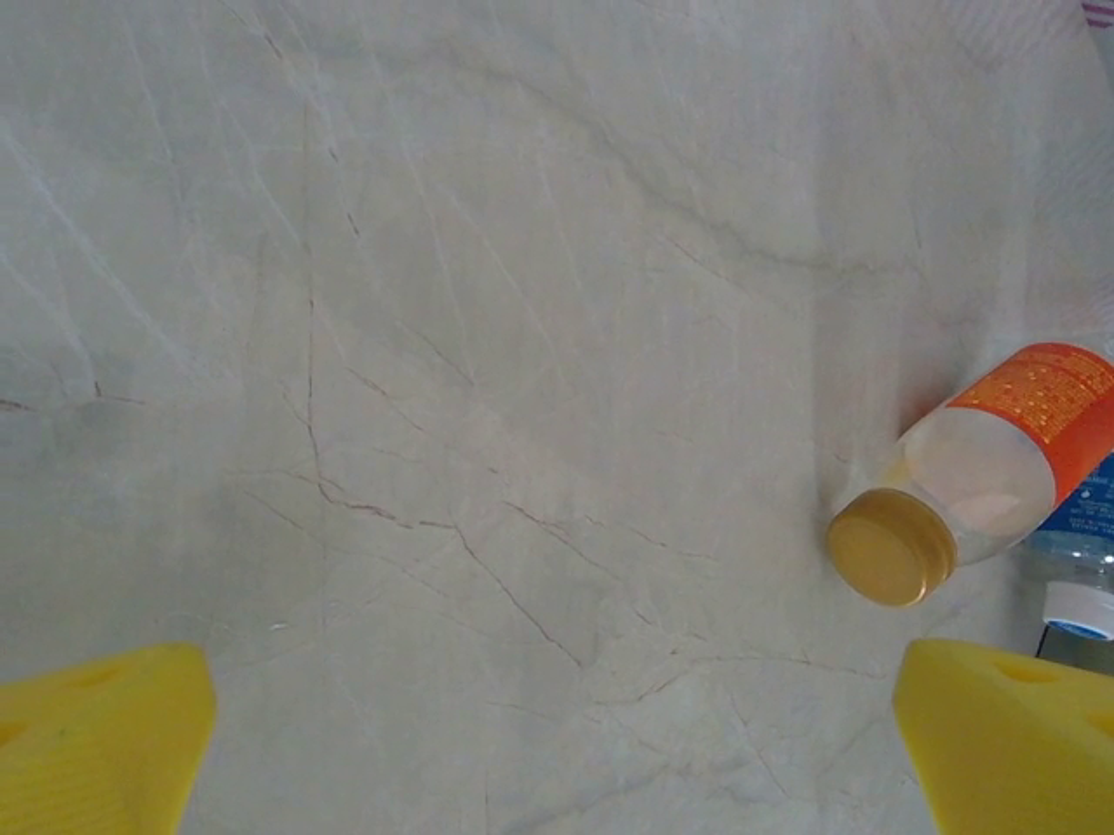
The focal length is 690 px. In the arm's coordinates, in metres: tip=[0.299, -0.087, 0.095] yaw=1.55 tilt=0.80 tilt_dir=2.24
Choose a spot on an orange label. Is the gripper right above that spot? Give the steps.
Orange label: pixel (1053, 390)
Where the gripper would land: (338, 583)
Gap right in the picture ≈ 0.273 m
Gap up in the picture ≈ 0.048 m
Picture right, in the arm's axes = (cos(yaw), sin(yaw)) = (cos(1.55), sin(1.55)) = (0.021, 1.000)
Picture up, in the arm's axes = (-sin(yaw), cos(yaw)) = (-1.000, 0.021)
Move = gap right × picture right + gap up × picture up = 0.273 × (0.021, 1.000) + 0.048 × (-1.000, 0.021) = (-0.042, 0.274) m
New position = tip + move = (0.299, -0.087) + (-0.042, 0.274) = (0.257, 0.187) m
Length of the move = √((-0.042)² + 0.274²) = 0.277 m
Lined up (within 0.02 m)? 0.277 ≥ 0.02, so no
